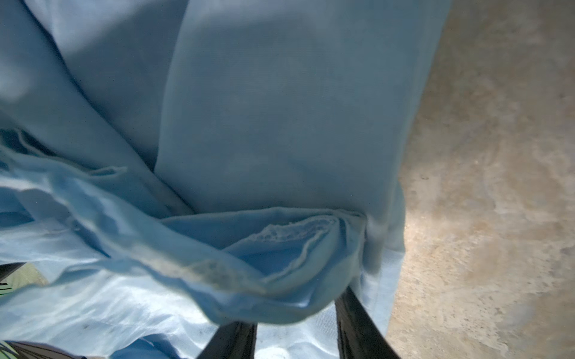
Operator: Please tell me the depth of the spot at pixel x=501, y=290 as seen from the camera. In cm, please. Tell me briefly.
Robot: 9.6 centimeters or so.
Operator: If I'm looking through this camera, how far away is the spot at pixel x=151, y=118, in cm? Tell me briefly.
Robot: Maybe 8.9 centimeters.
Operator: how far the spot at pixel x=466, y=320 from the spot at pixel x=533, y=299
In cm, please. Tell me briefly.
Robot: Roughly 3.1 centimeters.
Operator: What's the camera's distance to the spot at pixel x=533, y=299, in cm? Tell me briefly.
Robot: Roughly 9.4 centimeters from the viewpoint.
Operator: Please compare the spot at pixel x=466, y=320 and the spot at pixel x=462, y=120 and say which is nearer to the camera. Answer in a sentence.
Robot: I'd say the spot at pixel x=462, y=120.
